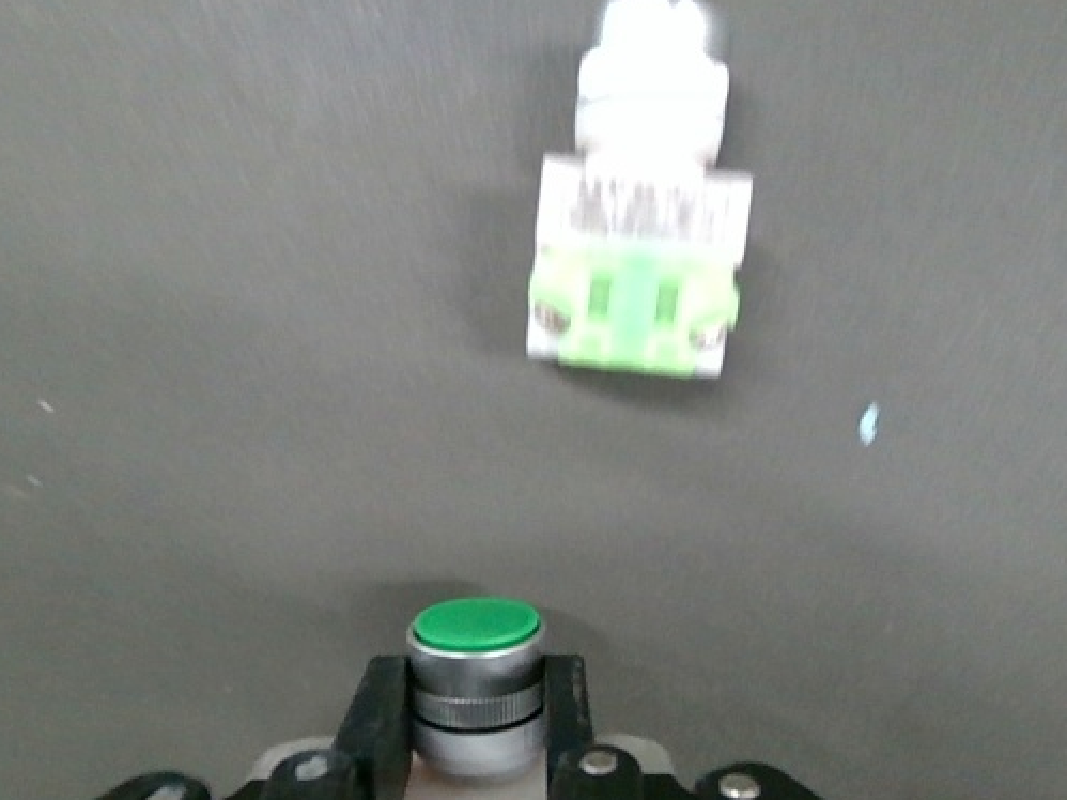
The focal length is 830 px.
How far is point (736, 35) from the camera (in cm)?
16.4
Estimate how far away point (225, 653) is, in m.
0.187
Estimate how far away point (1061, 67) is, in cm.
16.1
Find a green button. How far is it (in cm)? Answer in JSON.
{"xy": [469, 623], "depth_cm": 16.1}
